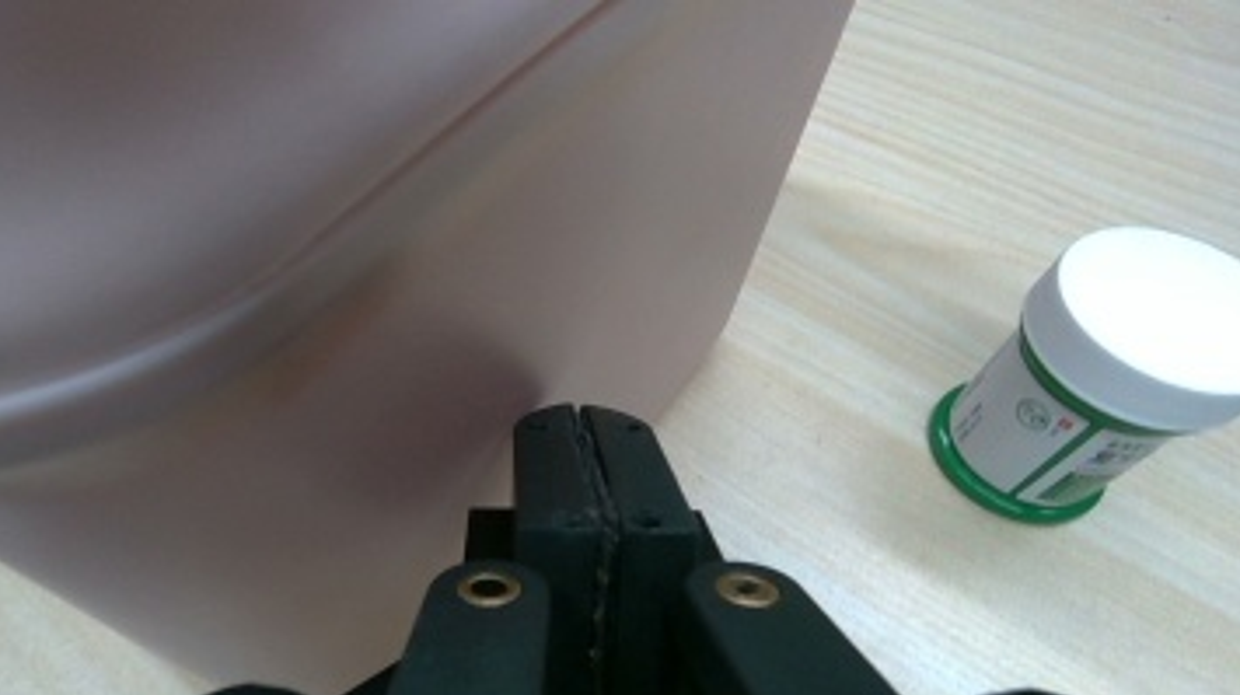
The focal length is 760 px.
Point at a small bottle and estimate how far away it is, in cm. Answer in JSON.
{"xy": [1119, 371], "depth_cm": 13.2}
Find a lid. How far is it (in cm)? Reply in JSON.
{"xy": [1140, 302], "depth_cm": 13.7}
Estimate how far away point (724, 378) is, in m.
0.20
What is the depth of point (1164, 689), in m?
0.15
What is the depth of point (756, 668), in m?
0.06
